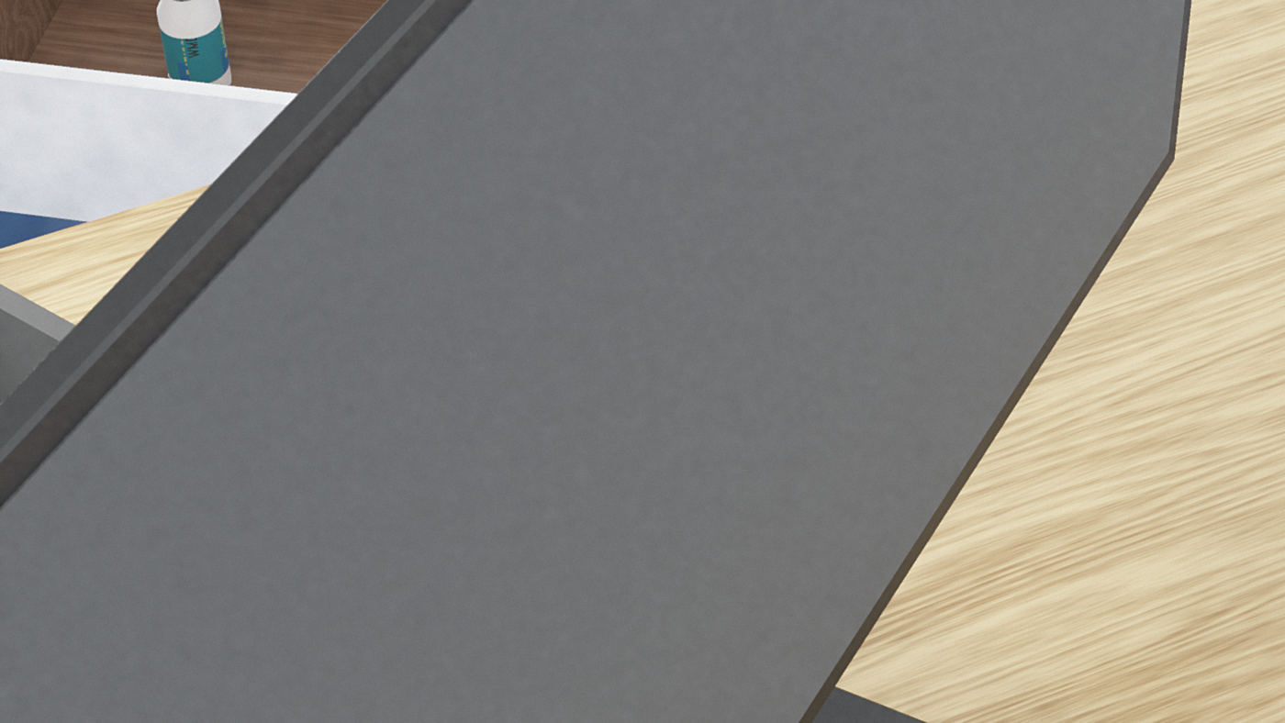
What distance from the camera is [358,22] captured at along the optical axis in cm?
240.8

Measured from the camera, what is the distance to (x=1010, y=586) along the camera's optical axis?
3.600 ft

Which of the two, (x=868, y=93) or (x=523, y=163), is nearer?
(x=523, y=163)

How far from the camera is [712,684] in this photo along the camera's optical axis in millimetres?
827

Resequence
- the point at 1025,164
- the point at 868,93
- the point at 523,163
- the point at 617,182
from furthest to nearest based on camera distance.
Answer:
the point at 1025,164 > the point at 868,93 > the point at 617,182 > the point at 523,163

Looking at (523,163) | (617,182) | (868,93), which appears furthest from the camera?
(868,93)

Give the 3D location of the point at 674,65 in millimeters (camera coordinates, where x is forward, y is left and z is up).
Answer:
(670, -7, 64)

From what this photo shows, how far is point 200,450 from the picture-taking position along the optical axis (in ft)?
1.77

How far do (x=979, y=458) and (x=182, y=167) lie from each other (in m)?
1.29

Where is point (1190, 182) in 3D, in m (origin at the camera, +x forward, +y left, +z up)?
(1.246, -0.219, 0.072)

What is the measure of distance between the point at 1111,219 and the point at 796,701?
0.764 feet

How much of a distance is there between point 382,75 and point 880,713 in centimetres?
53.5

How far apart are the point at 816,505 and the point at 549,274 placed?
8.97 inches

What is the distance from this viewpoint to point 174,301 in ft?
1.69

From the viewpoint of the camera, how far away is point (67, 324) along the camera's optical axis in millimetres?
963

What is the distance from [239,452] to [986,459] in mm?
623

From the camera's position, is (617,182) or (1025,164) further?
(1025,164)

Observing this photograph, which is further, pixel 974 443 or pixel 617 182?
pixel 974 443

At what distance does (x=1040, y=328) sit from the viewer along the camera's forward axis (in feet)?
3.30

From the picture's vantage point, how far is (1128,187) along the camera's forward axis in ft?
3.44

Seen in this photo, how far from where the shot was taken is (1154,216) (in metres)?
1.23

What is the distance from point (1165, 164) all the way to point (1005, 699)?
0.638 ft

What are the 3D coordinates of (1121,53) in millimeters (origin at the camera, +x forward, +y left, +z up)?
(986, -152, 98)
